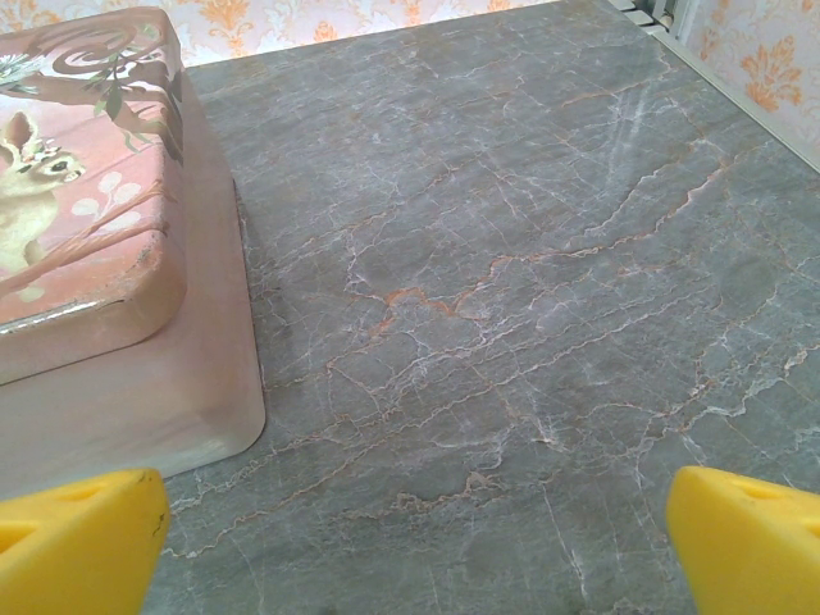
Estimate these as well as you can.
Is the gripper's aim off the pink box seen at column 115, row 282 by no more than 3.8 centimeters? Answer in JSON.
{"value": false}
